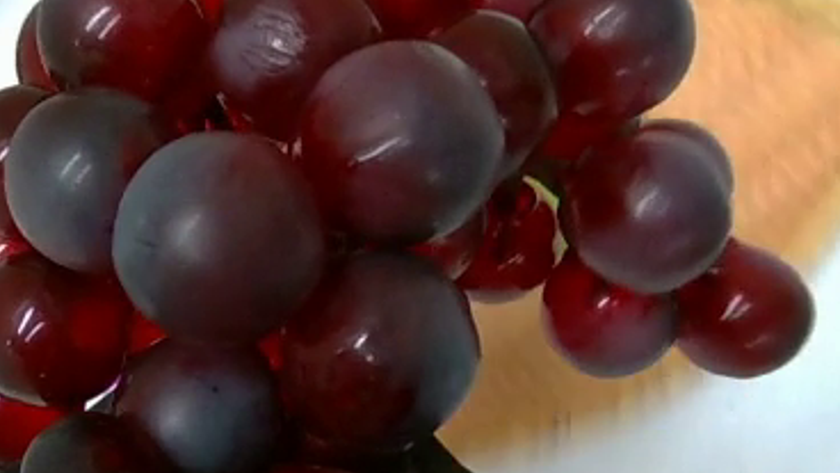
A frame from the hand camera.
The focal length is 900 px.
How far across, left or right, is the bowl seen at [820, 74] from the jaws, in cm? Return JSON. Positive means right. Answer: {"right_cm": 17.7}
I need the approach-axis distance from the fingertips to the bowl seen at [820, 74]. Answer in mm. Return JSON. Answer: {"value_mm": 162}
